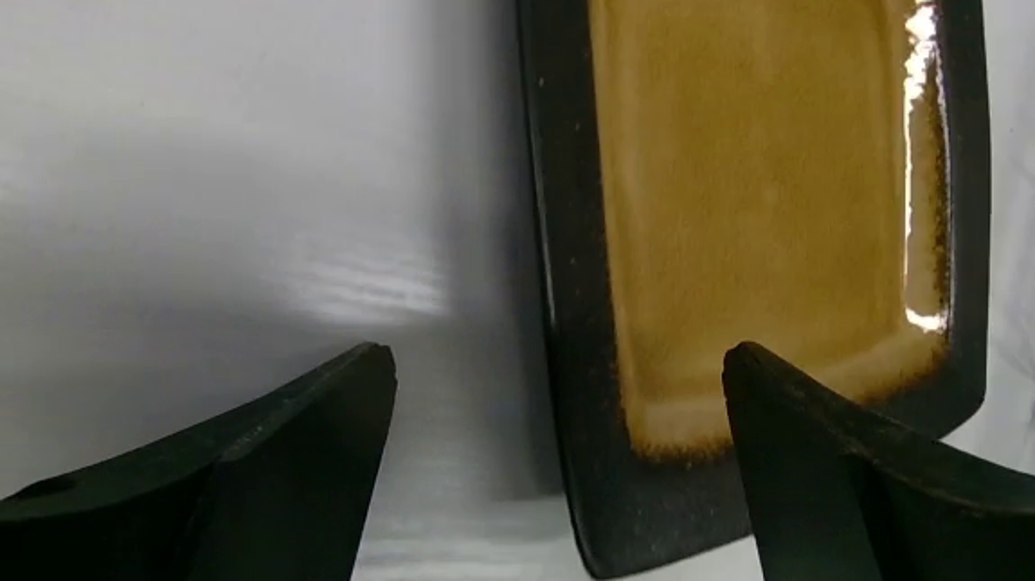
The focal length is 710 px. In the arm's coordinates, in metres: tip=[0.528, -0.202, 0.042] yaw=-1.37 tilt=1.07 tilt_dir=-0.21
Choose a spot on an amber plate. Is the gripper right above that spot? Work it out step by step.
Amber plate: at (641, 513)
Where the gripper would land: (553, 358)
Error right in the picture ≈ 0.028 m
Error up in the picture ≈ -0.038 m
Picture right, in the arm's axes = (cos(yaw), sin(yaw)) = (cos(-1.37), sin(-1.37)) = (0.199, -0.980)
Picture up, in the arm's axes = (-sin(yaw), cos(yaw)) = (0.980, 0.199)
Move = error right × picture right + error up × picture up = 0.028 × (0.199, -0.980) + (-0.038) × (0.980, 0.199) = (-0.032, -0.035) m
Goal = tip + move = (0.528, -0.202) + (-0.032, -0.035) = (0.496, -0.237) m
Length of the move = √((-0.032)² + (-0.035)²) = 0.047 m
Lined up (within 0.02 m)? 0.047 ≥ 0.02, so no
